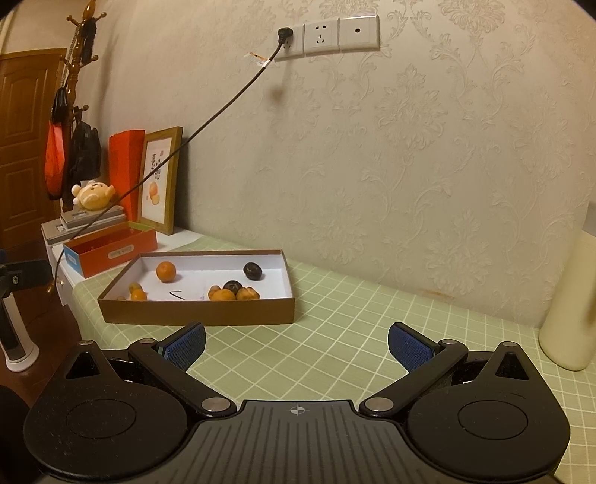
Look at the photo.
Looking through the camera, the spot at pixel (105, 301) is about 377 millimeters away.
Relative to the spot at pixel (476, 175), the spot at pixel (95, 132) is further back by 669 millimeters.
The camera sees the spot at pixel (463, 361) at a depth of 76 millimeters.
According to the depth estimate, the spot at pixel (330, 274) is 601 millimeters from the camera.
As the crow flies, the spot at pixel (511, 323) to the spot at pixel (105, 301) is 732 millimeters.
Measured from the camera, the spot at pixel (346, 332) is 416 millimeters away.
